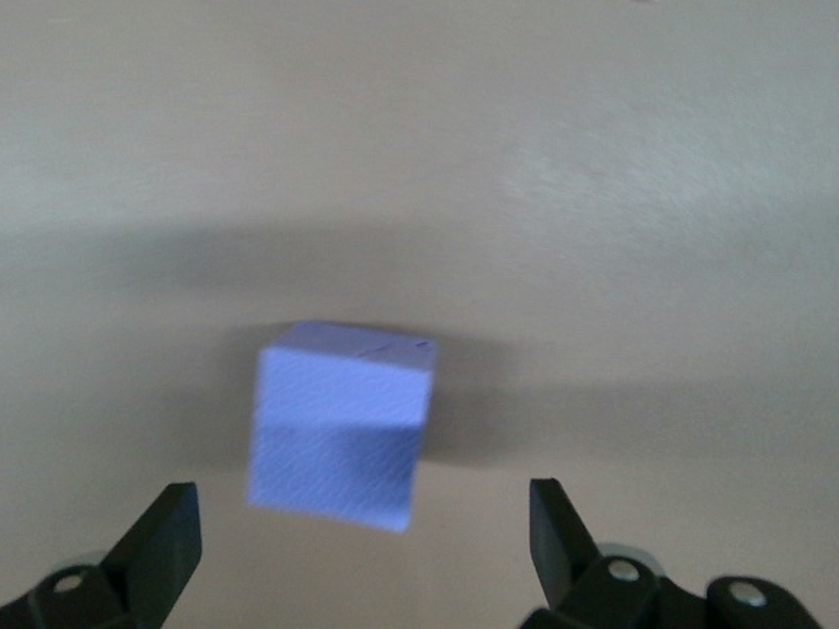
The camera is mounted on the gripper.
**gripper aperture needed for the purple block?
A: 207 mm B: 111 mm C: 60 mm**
C

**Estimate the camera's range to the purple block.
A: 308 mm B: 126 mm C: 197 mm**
C

